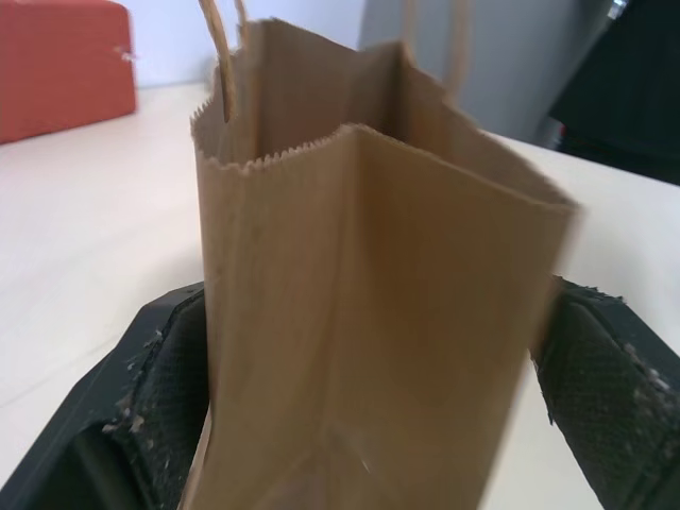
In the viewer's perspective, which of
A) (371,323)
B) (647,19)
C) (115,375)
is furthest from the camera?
(647,19)

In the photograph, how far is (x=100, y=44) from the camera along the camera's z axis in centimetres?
44.3

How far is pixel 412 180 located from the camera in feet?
0.248

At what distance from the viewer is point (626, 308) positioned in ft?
0.231

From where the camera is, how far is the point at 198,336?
7.1 centimetres

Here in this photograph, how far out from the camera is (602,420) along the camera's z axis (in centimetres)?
6.7

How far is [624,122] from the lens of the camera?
2.757 feet

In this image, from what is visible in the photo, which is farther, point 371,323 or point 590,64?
point 590,64

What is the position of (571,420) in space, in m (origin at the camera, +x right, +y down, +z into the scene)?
(0.041, 0.030, 0.074)

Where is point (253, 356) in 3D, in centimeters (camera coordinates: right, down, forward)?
(-1.5, 1.8, 7.3)

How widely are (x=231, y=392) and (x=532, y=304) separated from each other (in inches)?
2.16

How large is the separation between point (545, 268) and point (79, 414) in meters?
0.073

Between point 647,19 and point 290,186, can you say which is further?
point 647,19

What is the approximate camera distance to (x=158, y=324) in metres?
0.065

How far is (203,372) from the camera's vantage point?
0.073 metres

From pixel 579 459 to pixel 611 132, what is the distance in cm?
97.7

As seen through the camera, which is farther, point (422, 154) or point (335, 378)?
point (335, 378)

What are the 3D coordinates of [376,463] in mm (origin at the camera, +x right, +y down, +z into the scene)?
(9, 55, 110)

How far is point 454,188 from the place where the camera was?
71 millimetres

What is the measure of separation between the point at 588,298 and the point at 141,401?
0.073m

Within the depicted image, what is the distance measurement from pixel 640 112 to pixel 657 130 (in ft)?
0.157

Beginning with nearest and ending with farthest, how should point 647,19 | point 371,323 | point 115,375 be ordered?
point 115,375 < point 371,323 < point 647,19
